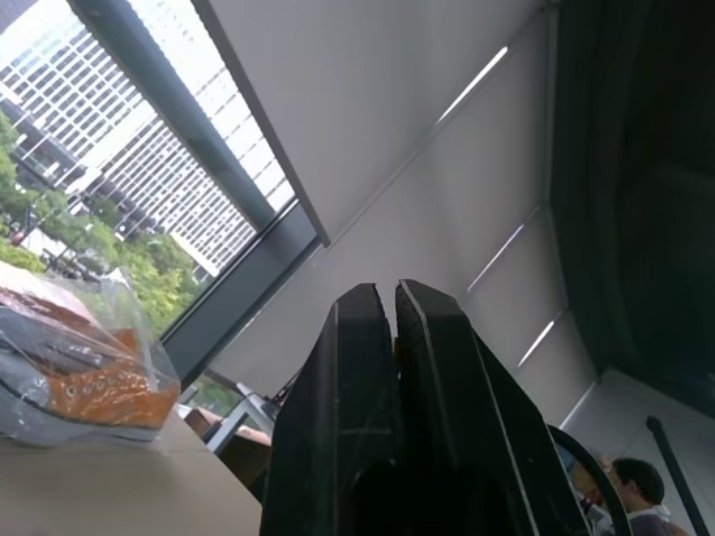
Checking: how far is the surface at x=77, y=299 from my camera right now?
I'd say 25.2 inches.
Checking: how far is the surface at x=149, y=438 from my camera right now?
I'd say 23.3 inches.
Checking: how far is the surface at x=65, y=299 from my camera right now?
I'd say 22.8 inches.
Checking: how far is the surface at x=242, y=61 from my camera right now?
I'd say 44.3 inches.
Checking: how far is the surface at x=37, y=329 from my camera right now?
I'd say 18.0 inches.
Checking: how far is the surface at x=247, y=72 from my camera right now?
I'd say 45.2 inches.
